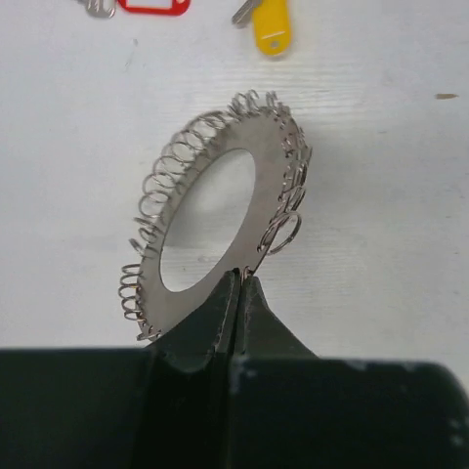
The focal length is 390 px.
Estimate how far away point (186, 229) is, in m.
0.281
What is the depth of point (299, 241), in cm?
27.3
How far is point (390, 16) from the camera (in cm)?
23.0
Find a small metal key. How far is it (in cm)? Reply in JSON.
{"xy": [241, 19], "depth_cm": 23.5}
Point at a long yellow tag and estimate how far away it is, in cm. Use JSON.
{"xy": [270, 17], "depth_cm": 22.7}
